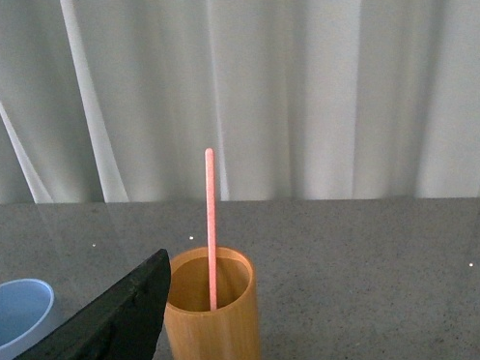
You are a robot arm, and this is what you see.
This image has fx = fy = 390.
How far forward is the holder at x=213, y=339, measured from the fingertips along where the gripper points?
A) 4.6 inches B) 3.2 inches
A
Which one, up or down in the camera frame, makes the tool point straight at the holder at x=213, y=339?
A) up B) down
B
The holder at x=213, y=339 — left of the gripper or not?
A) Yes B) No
A
